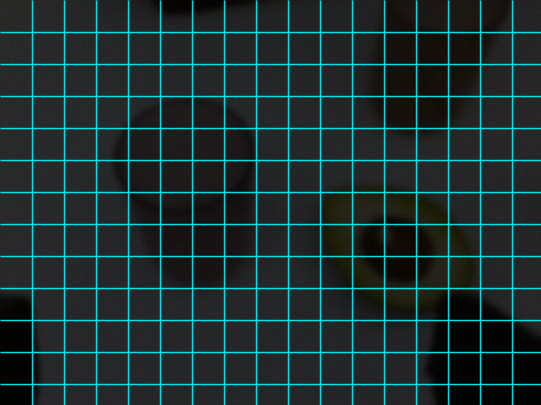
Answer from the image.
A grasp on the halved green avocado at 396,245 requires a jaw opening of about 8 centimetres.
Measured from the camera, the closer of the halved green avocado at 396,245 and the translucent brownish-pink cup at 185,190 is the halved green avocado.
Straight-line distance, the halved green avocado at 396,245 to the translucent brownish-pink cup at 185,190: 13 centimetres.
